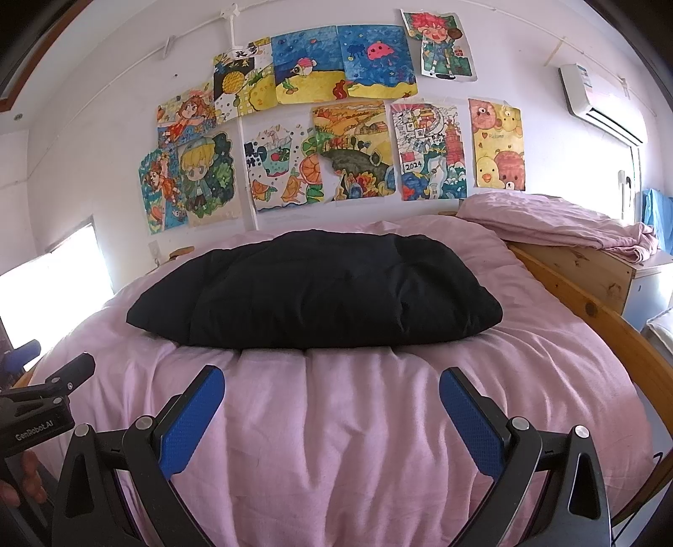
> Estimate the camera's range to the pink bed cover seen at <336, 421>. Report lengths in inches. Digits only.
7.7
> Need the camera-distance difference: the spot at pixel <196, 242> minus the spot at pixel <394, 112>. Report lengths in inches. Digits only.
8.7
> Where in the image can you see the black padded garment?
<319, 290>
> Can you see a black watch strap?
no
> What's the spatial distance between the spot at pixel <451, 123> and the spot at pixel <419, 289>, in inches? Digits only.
32.1
